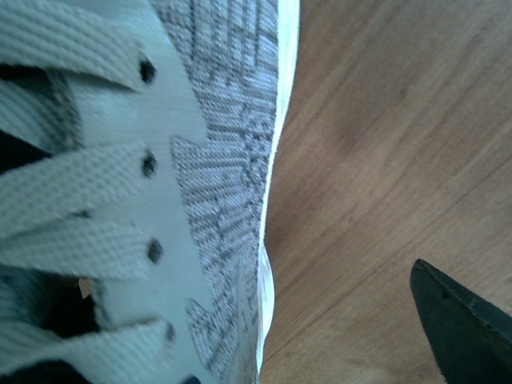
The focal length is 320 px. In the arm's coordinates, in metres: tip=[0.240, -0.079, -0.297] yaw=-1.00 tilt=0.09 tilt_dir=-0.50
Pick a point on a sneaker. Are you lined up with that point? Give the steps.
Sneaker: pixel (142, 108)
Going straight down, the gripper lands at: (265, 198)
Error right in the picture ≈ -0.029 m
Error up in the picture ≈ 0.055 m
Picture right, in the arm's axes = (cos(yaw), sin(yaw)) = (cos(-1.00), sin(-1.00)) = (0.540, -0.841)
Picture up, in the arm's axes = (-sin(yaw), cos(yaw)) = (0.841, 0.540)
Move = error right × picture right + error up × picture up = -0.029 × (0.540, -0.841) + 0.055 × (0.841, 0.540) = (0.031, 0.054) m
Target = tip + move = (0.240, -0.079) + (0.031, 0.054) = (0.271, -0.025) m
Length of the move = √(0.031² + 0.054²) = 0.062 m
Lined up (within 0.02 m)? 0.062 ≥ 0.02, so no
